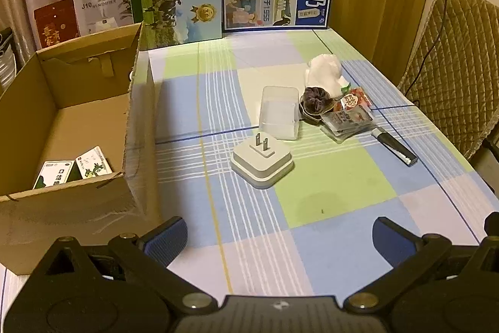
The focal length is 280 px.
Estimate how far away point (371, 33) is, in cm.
91.3
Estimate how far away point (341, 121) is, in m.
0.410
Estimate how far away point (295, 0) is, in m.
0.649
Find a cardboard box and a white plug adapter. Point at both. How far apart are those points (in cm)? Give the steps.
Cardboard box: pixel (102, 5), depth ~ 46.5 cm
White plug adapter: pixel (261, 160), depth ~ 33.6 cm
Gap across the image ~ 48.5 cm
Depth gap = 46.5 - 33.6 = 12.9 cm
Total distance = sqrt(gap across the image**2 + depth gap**2) = sqrt(48.5**2 + 12.9**2) = 50.2 cm
